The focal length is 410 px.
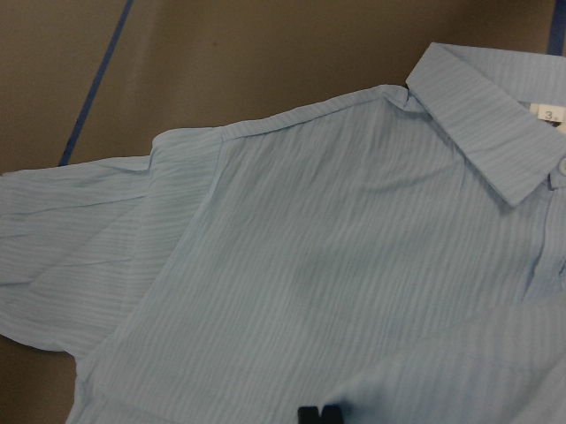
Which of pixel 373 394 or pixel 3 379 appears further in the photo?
pixel 3 379

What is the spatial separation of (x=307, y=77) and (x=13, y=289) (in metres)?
0.317

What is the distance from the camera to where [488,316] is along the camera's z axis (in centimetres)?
20.8

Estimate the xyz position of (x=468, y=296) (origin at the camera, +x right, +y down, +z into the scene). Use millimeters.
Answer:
(117, 54, 259)

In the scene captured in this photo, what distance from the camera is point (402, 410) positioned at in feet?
0.577

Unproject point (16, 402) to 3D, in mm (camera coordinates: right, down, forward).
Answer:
(-215, 154, 327)

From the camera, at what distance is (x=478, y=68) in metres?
0.303

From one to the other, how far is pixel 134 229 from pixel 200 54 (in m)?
0.174

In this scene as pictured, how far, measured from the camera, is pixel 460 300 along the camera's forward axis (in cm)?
26.0

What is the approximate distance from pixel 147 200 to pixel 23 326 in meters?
0.150

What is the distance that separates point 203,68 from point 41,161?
185mm

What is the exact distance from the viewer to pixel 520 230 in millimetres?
263

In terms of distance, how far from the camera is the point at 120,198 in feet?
1.178

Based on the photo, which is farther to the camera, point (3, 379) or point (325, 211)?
point (3, 379)

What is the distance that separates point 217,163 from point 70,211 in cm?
14.5

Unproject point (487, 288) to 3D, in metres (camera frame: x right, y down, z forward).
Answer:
(0.128, 0.049, 0.258)

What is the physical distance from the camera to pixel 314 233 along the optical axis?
11.83 inches

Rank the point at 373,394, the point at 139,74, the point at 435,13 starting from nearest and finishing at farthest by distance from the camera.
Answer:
the point at 373,394
the point at 435,13
the point at 139,74

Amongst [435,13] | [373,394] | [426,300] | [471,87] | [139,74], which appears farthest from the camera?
[139,74]

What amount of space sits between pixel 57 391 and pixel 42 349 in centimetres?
3.9

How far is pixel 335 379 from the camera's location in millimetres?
262

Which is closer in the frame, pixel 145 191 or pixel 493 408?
pixel 493 408

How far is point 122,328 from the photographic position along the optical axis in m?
0.320
